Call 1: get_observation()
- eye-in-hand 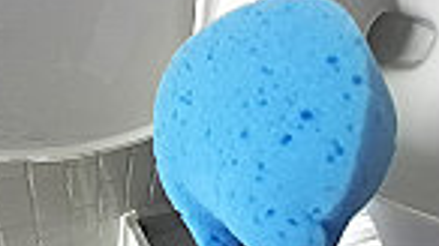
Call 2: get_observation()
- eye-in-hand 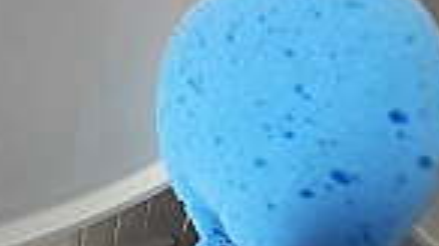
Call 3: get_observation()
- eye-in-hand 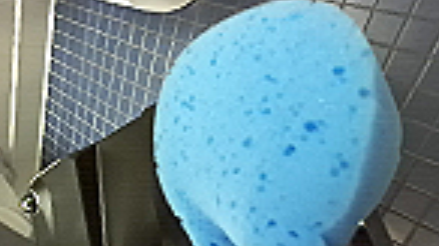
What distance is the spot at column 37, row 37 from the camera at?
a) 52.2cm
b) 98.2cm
b)

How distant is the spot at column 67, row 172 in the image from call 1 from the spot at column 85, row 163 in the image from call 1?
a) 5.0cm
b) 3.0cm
a)

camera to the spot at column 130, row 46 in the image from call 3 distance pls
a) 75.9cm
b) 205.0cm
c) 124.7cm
a)

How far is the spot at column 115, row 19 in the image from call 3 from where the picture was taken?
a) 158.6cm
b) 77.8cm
b)

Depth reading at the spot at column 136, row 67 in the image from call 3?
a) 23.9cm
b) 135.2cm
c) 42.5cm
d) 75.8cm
d)

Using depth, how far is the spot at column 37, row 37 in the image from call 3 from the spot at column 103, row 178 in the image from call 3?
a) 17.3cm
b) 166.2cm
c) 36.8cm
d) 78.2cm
d)

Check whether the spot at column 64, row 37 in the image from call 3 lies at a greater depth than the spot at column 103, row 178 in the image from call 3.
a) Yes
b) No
a)

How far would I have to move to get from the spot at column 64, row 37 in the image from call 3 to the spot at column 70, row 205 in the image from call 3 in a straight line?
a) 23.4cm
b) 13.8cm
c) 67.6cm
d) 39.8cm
c)

